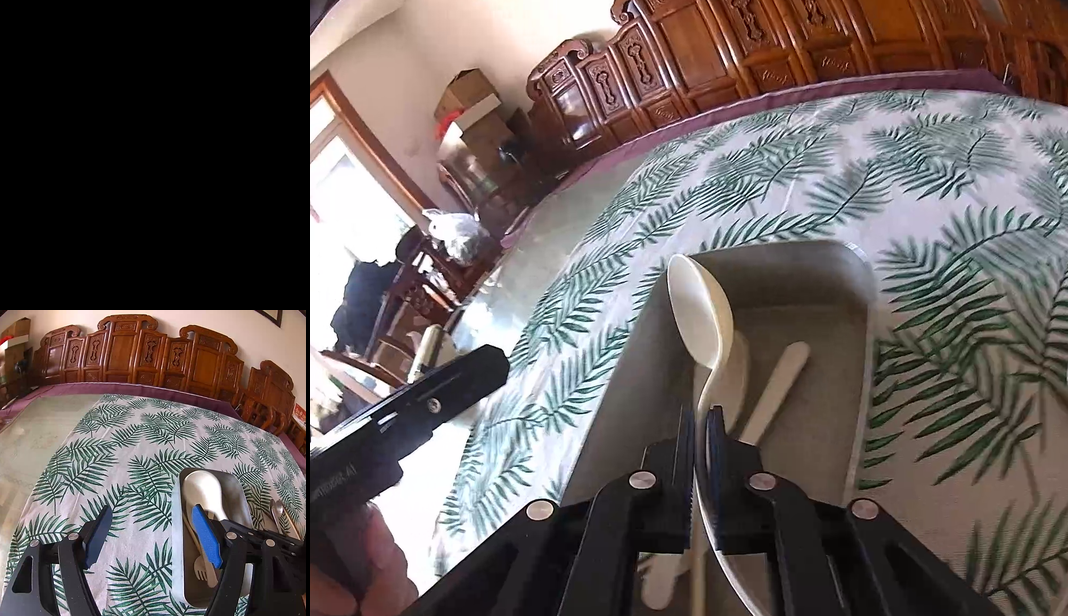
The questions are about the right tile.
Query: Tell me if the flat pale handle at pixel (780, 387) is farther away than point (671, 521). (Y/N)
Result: Y
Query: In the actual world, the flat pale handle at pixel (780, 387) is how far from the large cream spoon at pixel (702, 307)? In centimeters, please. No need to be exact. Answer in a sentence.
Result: Taking depth into account, the flat pale handle at pixel (780, 387) and the large cream spoon at pixel (702, 307) are 6 cm apart.
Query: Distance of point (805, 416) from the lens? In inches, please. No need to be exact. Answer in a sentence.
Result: In camera coordinates, point (805, 416) has a depth of 6 in.
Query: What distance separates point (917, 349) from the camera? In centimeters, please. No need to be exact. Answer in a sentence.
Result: The range from the camera to point (917, 349) is 14 cm.
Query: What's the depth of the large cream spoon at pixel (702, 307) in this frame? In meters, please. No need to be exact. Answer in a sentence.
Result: Seen from the camera, the large cream spoon at pixel (702, 307) lies at a depth of 0.15 m.
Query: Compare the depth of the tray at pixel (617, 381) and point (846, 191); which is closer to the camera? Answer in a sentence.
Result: Depth-wise, of the tray at pixel (617, 381) and point (846, 191), the nearer is the tray at pixel (617, 381).
